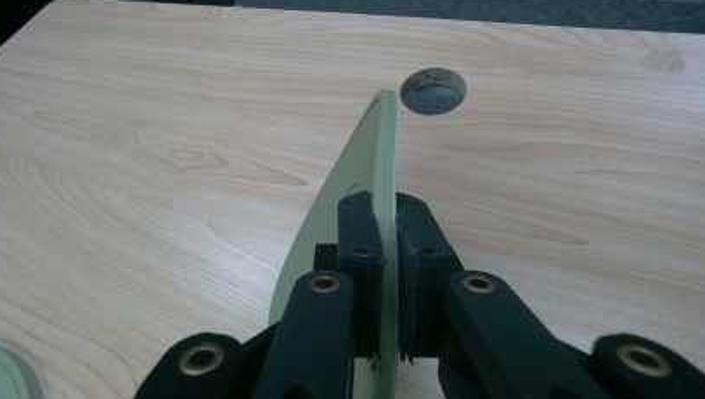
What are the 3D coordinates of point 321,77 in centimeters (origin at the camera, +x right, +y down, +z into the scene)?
(-2.7, -10.4, 32.1)

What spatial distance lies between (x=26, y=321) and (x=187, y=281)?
12.1 cm

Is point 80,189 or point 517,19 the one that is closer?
point 80,189

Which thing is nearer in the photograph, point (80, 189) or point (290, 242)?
point (290, 242)

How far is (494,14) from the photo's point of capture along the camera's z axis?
1.16m

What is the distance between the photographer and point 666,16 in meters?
1.03

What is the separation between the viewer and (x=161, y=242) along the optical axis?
0.875 ft

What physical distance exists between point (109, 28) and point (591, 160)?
1.670 feet

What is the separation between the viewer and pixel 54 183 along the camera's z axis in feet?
1.05

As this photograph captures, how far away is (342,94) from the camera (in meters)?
0.31

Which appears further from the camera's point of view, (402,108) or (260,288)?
(402,108)

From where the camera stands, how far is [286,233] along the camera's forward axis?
0.823 feet

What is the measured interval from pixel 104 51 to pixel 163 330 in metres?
0.34

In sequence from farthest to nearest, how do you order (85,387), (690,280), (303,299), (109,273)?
(109,273) > (85,387) > (690,280) > (303,299)

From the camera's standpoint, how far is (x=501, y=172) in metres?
0.24

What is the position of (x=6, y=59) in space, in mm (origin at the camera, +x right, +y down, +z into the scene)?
(-420, -169, 446)

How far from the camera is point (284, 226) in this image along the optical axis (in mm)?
254

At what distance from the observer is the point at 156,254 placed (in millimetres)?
262

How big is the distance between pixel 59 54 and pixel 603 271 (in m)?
0.56

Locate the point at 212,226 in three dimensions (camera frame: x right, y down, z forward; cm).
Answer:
(-10.0, 1.9, 26.5)

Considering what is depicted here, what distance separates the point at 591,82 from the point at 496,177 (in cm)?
10.4

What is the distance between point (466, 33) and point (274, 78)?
0.17 m

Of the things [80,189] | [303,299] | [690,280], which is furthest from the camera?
[80,189]
